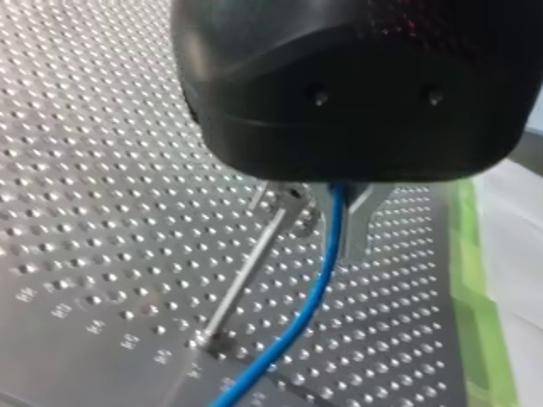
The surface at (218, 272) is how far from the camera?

14.2 inches

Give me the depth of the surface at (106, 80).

18.8 inches

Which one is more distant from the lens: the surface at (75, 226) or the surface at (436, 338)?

the surface at (436, 338)

